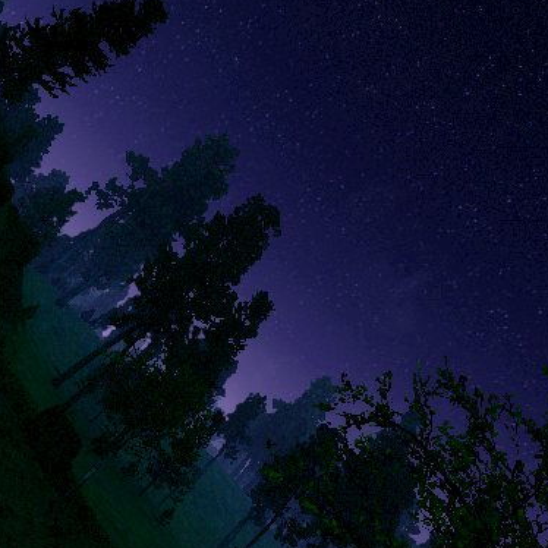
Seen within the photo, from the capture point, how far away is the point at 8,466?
21785mm

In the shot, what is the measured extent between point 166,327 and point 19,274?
22058 millimetres

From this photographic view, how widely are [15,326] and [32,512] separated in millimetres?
22071

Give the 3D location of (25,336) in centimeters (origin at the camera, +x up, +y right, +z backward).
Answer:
(-853, -3390, -6375)

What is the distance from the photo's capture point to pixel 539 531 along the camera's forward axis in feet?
26.5

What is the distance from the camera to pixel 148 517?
6338cm

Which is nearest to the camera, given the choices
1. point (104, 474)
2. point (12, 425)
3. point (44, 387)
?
point (12, 425)

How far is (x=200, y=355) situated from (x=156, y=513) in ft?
82.0

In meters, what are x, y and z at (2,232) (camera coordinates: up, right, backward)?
(3.00, -19.78, -34.19)

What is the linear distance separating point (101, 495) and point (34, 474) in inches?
861

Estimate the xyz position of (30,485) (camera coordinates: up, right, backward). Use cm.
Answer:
(-1040, -1199, -2277)

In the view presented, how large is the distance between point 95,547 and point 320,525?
179 feet

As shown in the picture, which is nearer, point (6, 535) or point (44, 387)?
point (6, 535)

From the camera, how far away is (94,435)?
68.1 m

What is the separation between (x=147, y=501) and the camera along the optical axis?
68753 millimetres

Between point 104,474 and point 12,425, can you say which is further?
point 104,474

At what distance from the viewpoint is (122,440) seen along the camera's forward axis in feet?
89.4

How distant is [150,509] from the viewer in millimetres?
67736

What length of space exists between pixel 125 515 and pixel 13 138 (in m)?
63.4

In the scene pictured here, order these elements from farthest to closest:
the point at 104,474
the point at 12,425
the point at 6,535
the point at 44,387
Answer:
the point at 104,474 > the point at 44,387 > the point at 12,425 > the point at 6,535

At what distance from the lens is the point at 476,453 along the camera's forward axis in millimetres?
16095

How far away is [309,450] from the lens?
3051 inches
